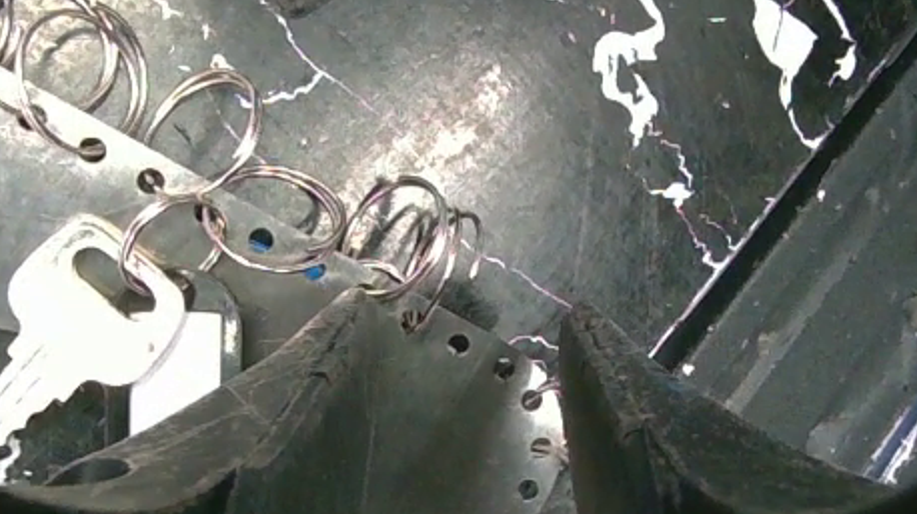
- the silver key located at (79, 345) left/right of gripper: left
